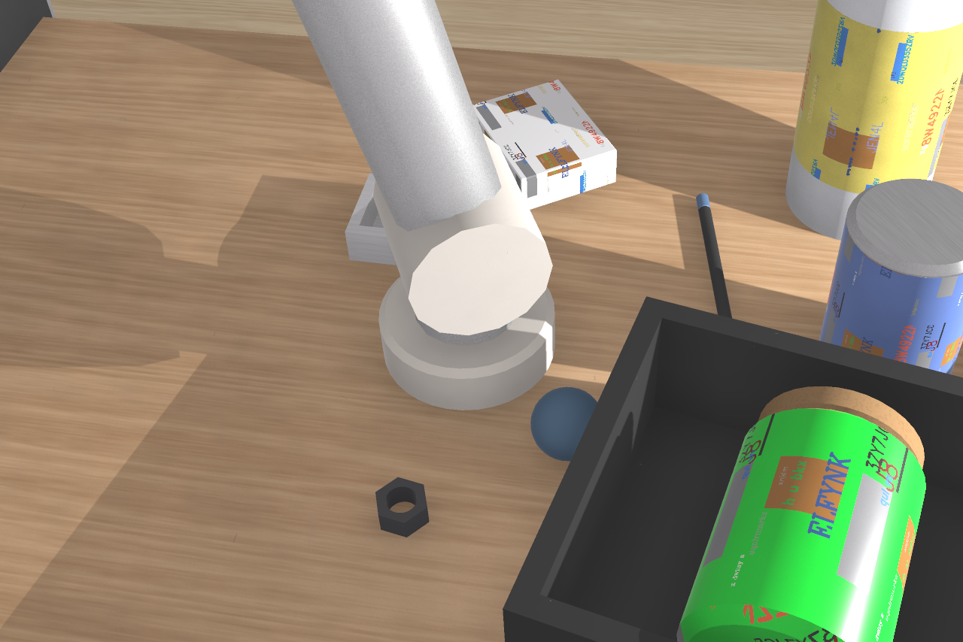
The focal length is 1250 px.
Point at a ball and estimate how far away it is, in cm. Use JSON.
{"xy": [561, 421], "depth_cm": 65.1}
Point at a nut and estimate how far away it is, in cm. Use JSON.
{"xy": [399, 495], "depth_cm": 65.9}
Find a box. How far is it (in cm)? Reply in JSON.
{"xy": [548, 143], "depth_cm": 82.3}
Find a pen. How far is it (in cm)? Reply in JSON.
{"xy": [713, 256], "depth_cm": 77.1}
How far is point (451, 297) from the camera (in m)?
0.643
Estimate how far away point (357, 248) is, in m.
0.786
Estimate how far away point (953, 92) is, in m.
0.720
